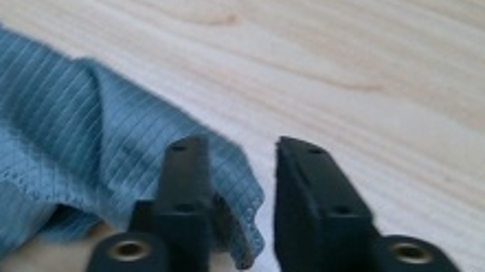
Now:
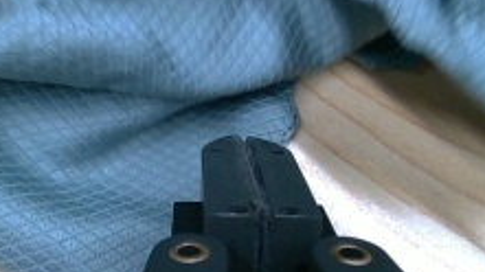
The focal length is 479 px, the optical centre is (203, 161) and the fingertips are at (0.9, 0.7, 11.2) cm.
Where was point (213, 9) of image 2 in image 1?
out of view
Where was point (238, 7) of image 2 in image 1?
out of view
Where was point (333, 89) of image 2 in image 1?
[50, 256]
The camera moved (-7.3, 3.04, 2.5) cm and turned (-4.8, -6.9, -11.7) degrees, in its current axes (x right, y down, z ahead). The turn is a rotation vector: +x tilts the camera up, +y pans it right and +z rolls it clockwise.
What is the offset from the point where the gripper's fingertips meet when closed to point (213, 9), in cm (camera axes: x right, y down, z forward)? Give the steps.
Same point in image 1: out of view, so can't triangulate
Estimated depth ≈ 11.8 cm
Right of the camera = (x − centre x) × depth ÷ focal length = (213 − 203) × 11.8 ÷ 479 = 0.2 cm
Down from the camera = (y − centre y) × depth ÷ focal length = (9 − 161) × 11.8 ÷ 479 = -3.7 cm
Offset = (right, down, depth) − fingertips = (0.2, -3.7, 11.8) − (0.9, 0.7, 11.2) = (-0.7, -4.4, 0.6) cm
Is that point where the fingertips would close? no
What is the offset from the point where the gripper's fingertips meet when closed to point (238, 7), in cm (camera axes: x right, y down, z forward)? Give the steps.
Same point in image 1: out of view, so can't triangulate
Estimated depth ≈ 11.9 cm
Right of the camera = (x − centre x) × depth ÷ focal length = (238 − 203) × 11.9 ÷ 479 = 0.9 cm
Down from the camera = (y − centre y) × depth ÷ focal length = (7 − 161) × 11.9 ÷ 479 = -3.8 cm
Offset = (right, down, depth) − fingertips = (0.9, -3.8, 11.9) − (0.9, 0.7, 11.2) = (0.0, -4.5, 0.7) cm
Is that point where the fingertips would close? no
